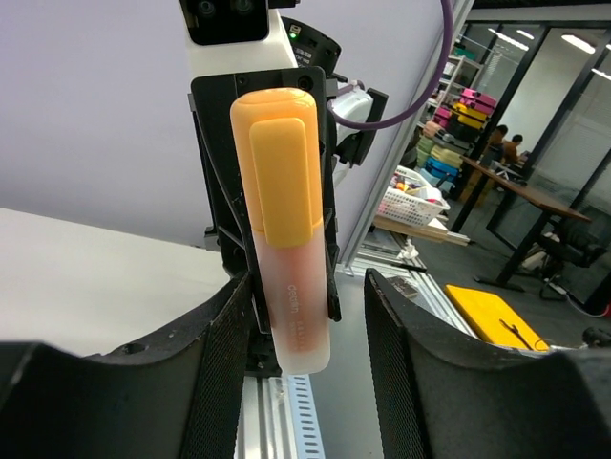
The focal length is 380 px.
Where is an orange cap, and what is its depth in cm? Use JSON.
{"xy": [274, 121], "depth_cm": 10.0}
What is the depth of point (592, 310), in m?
3.64
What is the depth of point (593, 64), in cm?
428.8
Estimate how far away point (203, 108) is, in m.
0.18
